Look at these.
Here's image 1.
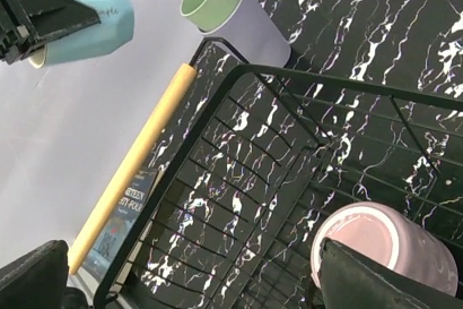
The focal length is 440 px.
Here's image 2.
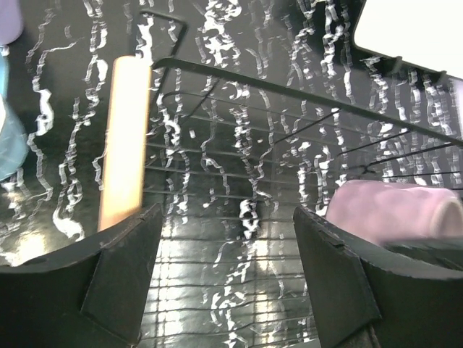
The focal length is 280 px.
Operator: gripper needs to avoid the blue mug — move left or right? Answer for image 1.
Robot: right
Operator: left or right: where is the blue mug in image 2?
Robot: left
